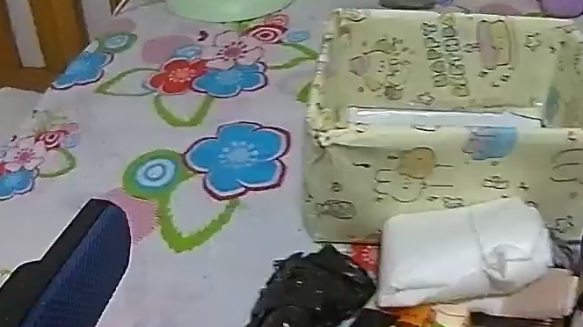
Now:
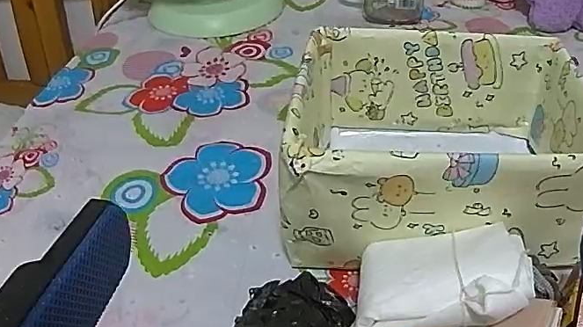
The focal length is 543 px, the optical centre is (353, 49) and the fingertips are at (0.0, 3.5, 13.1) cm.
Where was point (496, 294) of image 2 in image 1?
[515, 261]
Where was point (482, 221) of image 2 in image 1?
[499, 195]
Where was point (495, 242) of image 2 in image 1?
[512, 214]
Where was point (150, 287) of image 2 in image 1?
[174, 262]
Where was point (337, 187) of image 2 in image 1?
[360, 160]
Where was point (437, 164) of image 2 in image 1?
[457, 137]
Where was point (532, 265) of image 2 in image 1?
[548, 237]
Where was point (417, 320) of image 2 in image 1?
[439, 288]
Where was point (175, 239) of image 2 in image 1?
[197, 216]
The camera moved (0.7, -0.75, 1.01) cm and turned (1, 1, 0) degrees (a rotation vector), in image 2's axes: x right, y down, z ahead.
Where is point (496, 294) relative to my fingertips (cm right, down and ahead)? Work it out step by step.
In image 1: (515, 261)
Lens distortion: too large to triangulate
Depth ≈ 23.3 cm
Right of the camera ≈ 6.8 cm
Down from the camera ≈ 11.6 cm
From the fingertips = (right, down, depth) - fingertips = (6.8, 11.6, 23.3) - (0.0, 3.5, 13.1) = (6.8, 8.1, 10.2) cm
Between the fingers? no
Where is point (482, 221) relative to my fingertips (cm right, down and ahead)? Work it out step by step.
In image 1: (499, 195)
Lens distortion: too large to triangulate
Depth ≈ 29.9 cm
Right of the camera ≈ 7.5 cm
Down from the camera ≈ 10.1 cm
From the fingertips = (right, down, depth) - fingertips = (7.5, 10.1, 29.9) - (0.0, 3.5, 13.1) = (7.5, 6.6, 16.8) cm
Between the fingers? no
